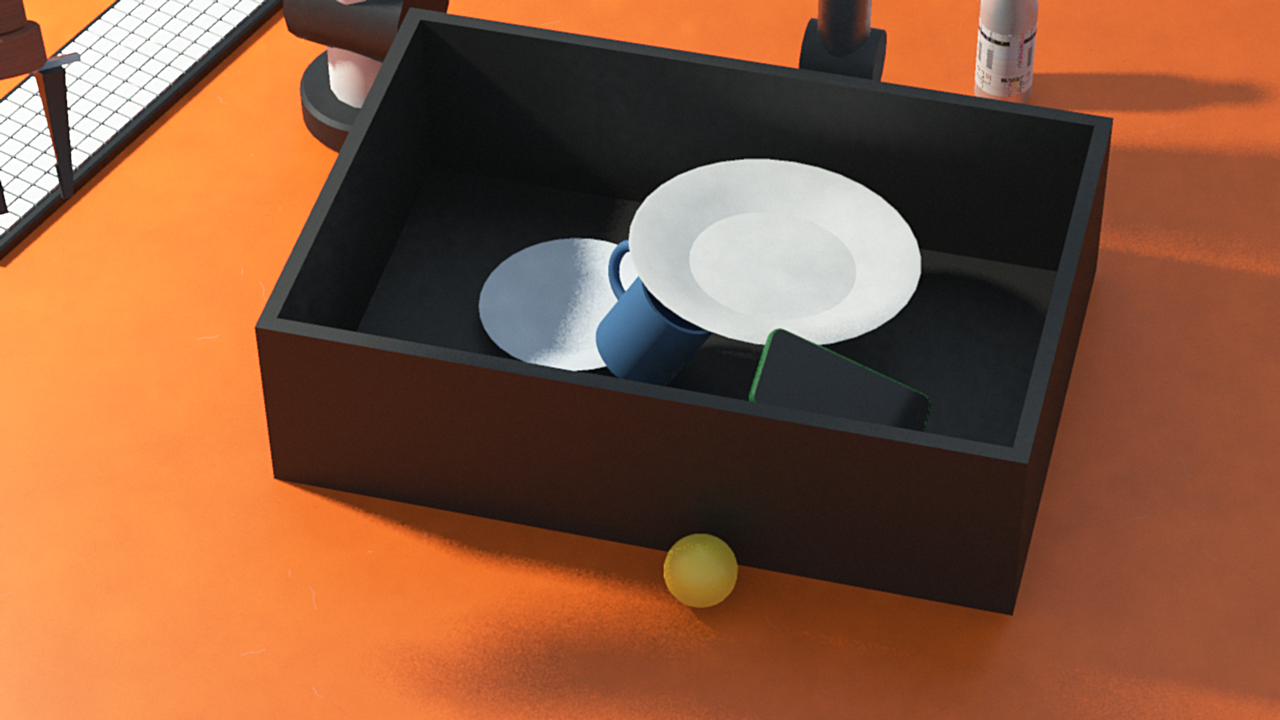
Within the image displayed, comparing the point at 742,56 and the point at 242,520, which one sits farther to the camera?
the point at 742,56

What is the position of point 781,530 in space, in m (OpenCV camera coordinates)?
(0.109, 0.131, 2.634)

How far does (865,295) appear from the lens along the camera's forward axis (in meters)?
2.747

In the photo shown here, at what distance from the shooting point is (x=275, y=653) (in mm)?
2616

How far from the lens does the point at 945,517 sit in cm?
257.6

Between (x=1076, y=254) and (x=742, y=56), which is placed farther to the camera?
(x=742, y=56)

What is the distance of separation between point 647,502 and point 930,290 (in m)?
0.377

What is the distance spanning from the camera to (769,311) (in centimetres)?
273.0

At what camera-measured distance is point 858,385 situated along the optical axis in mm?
2676

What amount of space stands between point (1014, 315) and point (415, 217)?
1.718ft

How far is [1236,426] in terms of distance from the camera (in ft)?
9.103

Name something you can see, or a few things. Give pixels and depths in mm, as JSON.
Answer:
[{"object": "phone", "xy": [833, 385], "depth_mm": 2668}, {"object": "ball", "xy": [700, 570], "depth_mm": 2604}]

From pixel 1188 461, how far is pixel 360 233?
2.296 ft

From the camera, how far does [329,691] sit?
258.9cm

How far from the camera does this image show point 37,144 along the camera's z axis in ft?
9.887

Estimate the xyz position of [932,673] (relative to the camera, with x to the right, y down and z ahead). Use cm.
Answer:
(22.2, 23.8, 259.4)

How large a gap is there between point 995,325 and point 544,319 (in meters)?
0.377

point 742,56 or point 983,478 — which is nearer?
point 983,478
